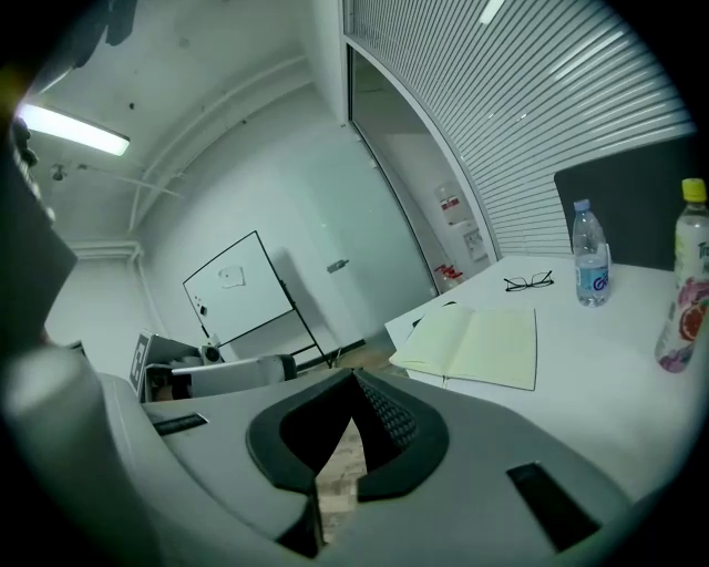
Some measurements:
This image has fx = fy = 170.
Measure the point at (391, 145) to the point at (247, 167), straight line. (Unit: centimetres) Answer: 176.7 centimetres
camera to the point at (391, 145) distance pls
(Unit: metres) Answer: 1.647 metres
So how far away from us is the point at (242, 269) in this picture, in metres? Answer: 1.493 metres
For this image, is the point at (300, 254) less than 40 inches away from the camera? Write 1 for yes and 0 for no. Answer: 0
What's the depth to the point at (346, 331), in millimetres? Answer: 1937 millimetres
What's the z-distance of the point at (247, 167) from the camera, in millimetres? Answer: 1615 millimetres
